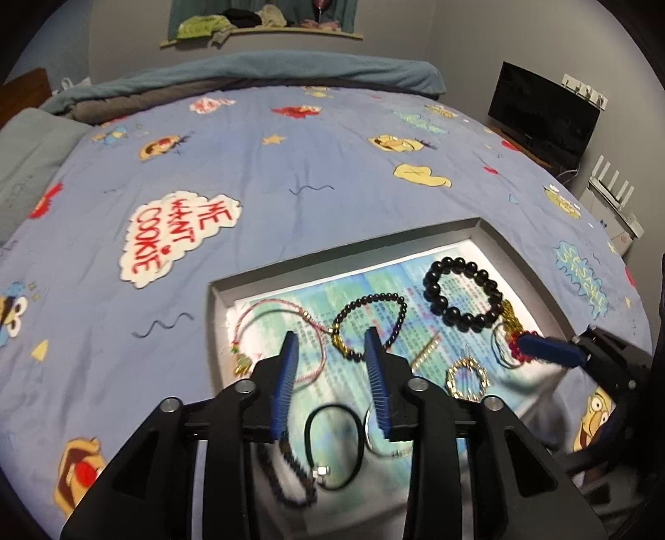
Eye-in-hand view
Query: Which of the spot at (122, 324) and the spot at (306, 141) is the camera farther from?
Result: spot at (306, 141)
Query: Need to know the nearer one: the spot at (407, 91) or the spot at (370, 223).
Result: spot at (370, 223)
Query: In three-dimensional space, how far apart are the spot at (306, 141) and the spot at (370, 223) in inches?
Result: 9.8
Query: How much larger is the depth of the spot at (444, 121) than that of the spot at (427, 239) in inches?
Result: 16.0
